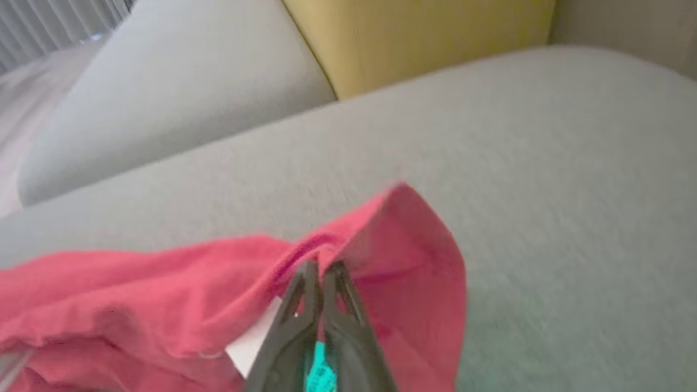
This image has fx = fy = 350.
pixel [508, 8] distance from viewpoint - 49.5cm
pixel [437, 338] vs pixel [689, 249] nearer camera - pixel [437, 338]
camera range to pixel [89, 53] - 262.9cm
pixel [578, 18] depth estimate - 51.0cm
